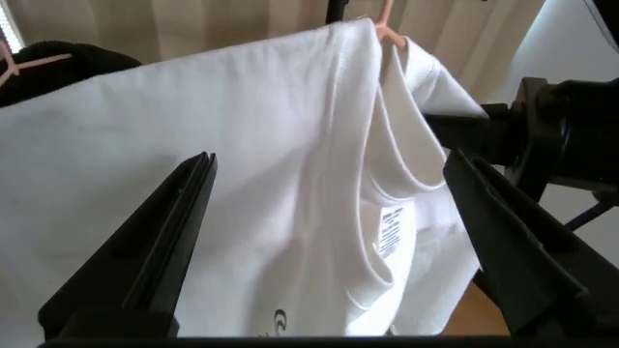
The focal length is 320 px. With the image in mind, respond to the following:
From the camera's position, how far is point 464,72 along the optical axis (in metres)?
0.903
